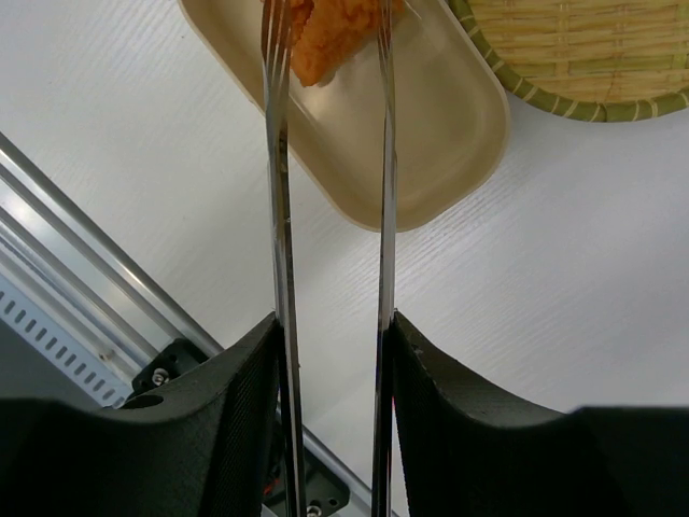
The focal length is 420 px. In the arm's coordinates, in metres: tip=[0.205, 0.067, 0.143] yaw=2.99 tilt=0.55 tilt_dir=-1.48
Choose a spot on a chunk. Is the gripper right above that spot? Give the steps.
Chunk: pixel (322, 42)
Spot straight below the gripper: (366, 224)
Gap right in the picture ~ -0.024 m
Gap up in the picture ~ 0.104 m
Picture right, in the arm's axes = (cos(yaw), sin(yaw)) = (cos(2.99), sin(2.99)) = (-0.989, 0.151)
Picture up, in the arm's axes = (-sin(yaw), cos(yaw)) = (-0.151, -0.989)
Move = gap right * picture right + gap up * picture up = -0.024 * (-0.989, 0.151) + 0.104 * (-0.151, -0.989) = (0.008, -0.106) m
Goal = tip + move = (0.205, 0.067) + (0.008, -0.106) = (0.213, -0.039) m
Length of the move = sqrt(0.008**2 + (-0.106)**2) = 0.106 m
Lined up (within 0.02 m)? 0.106 >= 0.02, so no
